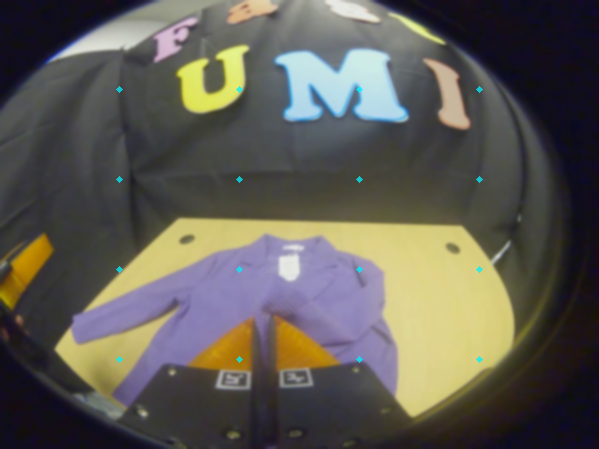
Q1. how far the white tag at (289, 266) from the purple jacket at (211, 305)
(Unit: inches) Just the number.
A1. 8

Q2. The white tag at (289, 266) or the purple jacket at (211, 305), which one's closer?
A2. purple jacket

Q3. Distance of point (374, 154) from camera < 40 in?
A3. yes

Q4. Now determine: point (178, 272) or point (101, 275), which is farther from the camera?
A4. point (101, 275)

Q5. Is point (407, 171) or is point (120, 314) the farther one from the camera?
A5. point (407, 171)

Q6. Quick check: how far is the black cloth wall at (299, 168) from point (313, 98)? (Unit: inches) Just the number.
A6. 10

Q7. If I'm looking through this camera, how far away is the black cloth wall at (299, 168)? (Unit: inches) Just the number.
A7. 23

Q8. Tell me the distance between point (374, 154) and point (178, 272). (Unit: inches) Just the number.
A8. 25

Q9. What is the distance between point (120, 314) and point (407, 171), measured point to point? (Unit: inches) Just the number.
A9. 33

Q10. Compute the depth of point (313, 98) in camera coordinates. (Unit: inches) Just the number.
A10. 18

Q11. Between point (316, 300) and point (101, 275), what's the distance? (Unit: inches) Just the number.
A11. 39

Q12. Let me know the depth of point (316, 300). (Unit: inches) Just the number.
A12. 14

